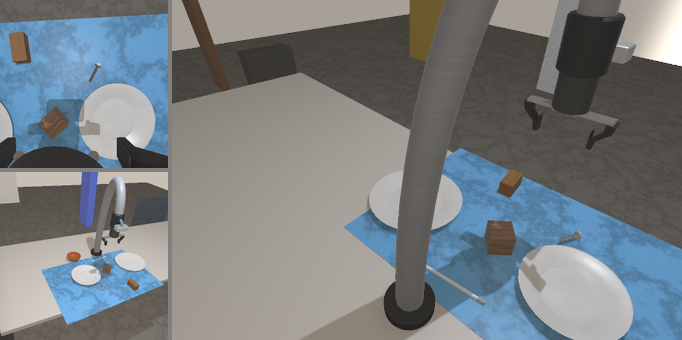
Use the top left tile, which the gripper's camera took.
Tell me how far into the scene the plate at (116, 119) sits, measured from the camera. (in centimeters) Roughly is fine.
~39 centimeters.
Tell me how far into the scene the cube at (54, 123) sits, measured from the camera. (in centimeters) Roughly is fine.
~33 centimeters.
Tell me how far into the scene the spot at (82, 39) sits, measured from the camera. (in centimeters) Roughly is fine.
~38 centimeters.
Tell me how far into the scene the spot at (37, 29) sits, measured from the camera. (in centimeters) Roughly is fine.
~37 centimeters.
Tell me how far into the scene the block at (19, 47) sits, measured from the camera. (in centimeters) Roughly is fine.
~33 centimeters.
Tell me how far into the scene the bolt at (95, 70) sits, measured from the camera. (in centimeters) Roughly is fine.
~37 centimeters.
